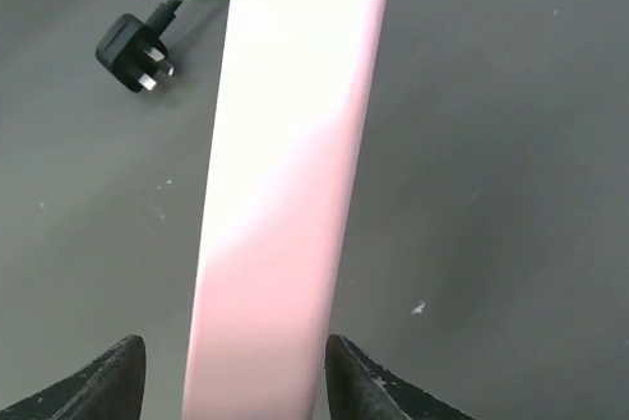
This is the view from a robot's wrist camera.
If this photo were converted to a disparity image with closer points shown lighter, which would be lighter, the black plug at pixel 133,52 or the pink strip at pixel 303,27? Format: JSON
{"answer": "the pink strip"}

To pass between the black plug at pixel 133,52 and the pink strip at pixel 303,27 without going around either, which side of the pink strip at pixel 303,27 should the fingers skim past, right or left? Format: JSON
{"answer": "left"}

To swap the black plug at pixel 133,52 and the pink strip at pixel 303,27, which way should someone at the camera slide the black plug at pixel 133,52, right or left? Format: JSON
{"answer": "right"}

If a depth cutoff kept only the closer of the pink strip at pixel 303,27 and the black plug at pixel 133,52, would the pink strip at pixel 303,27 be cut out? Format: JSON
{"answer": "no"}

